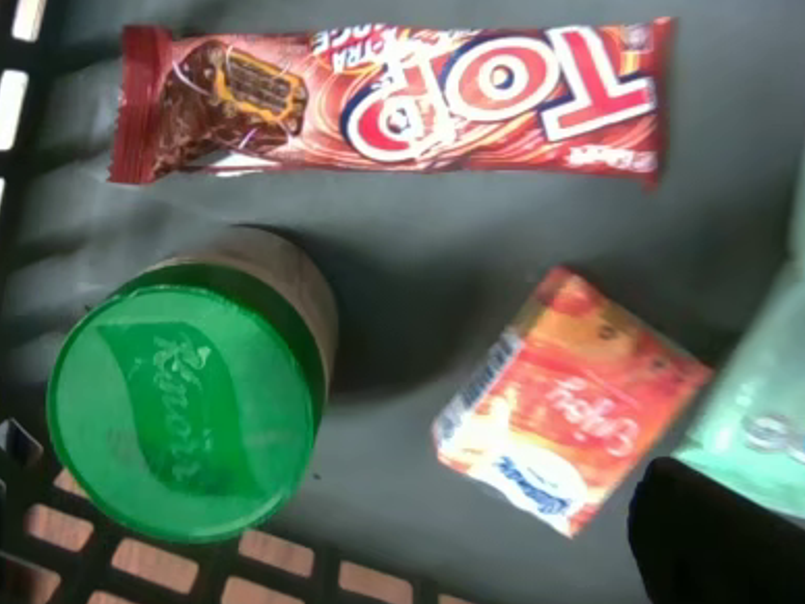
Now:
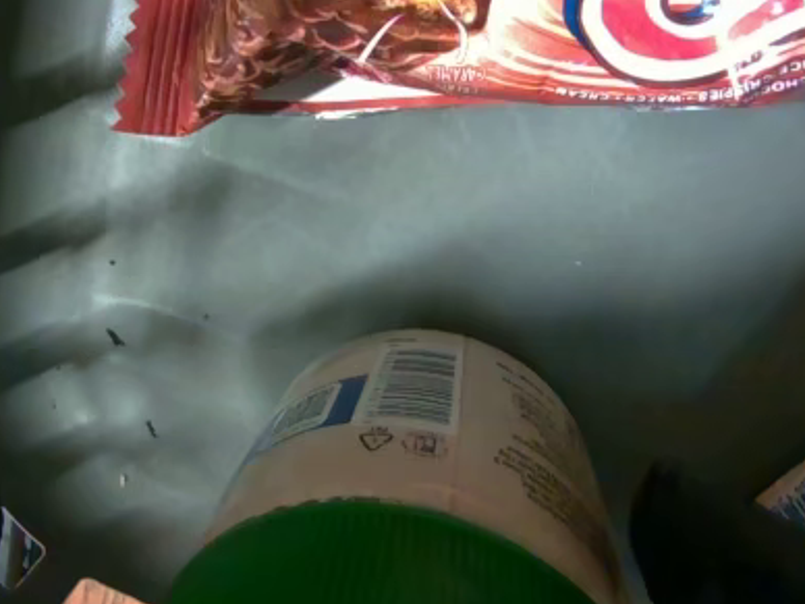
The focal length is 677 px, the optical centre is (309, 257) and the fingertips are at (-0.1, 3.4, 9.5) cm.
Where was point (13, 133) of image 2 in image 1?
[34, 181]
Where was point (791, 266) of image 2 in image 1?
[467, 255]
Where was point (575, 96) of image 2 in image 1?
[346, 167]
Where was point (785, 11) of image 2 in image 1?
[437, 130]
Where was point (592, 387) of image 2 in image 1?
[373, 313]
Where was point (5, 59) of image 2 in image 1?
[33, 139]
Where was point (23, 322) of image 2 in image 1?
[31, 301]
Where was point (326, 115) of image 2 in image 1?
[223, 174]
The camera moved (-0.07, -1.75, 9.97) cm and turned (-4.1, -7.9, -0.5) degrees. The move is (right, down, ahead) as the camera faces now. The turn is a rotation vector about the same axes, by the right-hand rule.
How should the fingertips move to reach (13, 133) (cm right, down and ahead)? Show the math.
In image 1: (34, 181)
Lens distortion: small
With the camera's turn undone = (34, 181) rotated by (4.1, 7.9, 0.5) degrees = (136, 134)
Parallax in x = 136 - 13 = 123 px
Pixels from centre = 136 - 309 = -173 px
Depth = (focal length * move right - pixels from centre * move ahead) / parallax = (677 * (-0.07) - (-173) * 9.97) / 123 = (-47.39 - (-1724.81)) / 123 = 1677.42 / 123 = 13.6 cm
Right of the camera = (x - centre x) * depth / focal length = (13 - 309) * 13.6 / 677 = -5.9 cm
Down from the camera = (y - centre y) * depth / focal length = (133 - 257) * 13.6 / 677 = -2.5 cm
From the fingertips = (right, down, depth) - fingertips = (-5.9, -2.5, 13.6) - (-0.1, 3.4, 9.5) = (-5.8, -5.9, 4.1) cm
Between the fingers? no
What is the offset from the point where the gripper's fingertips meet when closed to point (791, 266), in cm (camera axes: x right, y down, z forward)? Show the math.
In image 1: (467, 255)
Lens distortion: small
With the camera's turn undone = (467, 255) rotated by (4.1, 7.9, 0.5) degrees = (570, 207)
Parallax in x = 570 - 791 = -221 px
Pixels from centre = 570 - 309 = 261 px
Depth = (focal length * move right - pixels from centre * move ahead) / parallax = (677 * (-0.07) - 261 * 9.97) / (-221) = (-47.39 - 2602.17) / (-221) = -2649.56 / (-221) = 12.0 cm
Right of the camera ≈ 8.7 cm
Down from the camera ≈ 0.2 cm
From the fingertips = (right, down, depth) - fingertips = (8.7, 0.2, 12.0) - (-0.1, 3.4, 9.5) = (8.8, -3.2, 2.5) cm
Between the fingers? no
